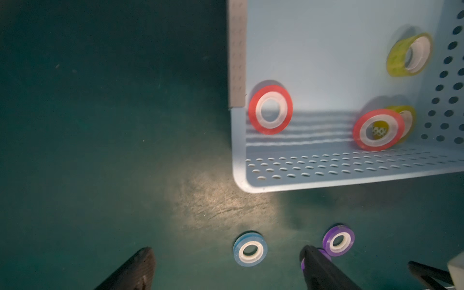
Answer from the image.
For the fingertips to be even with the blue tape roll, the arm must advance 10.4 cm.
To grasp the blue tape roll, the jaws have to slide right.
